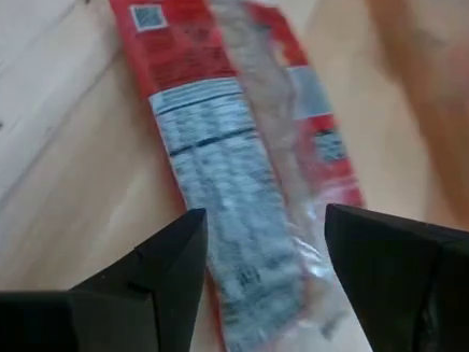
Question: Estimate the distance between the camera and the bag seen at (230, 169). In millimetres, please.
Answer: 141 mm

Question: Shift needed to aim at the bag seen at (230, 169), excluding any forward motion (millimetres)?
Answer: 11 mm left, then 4 mm up

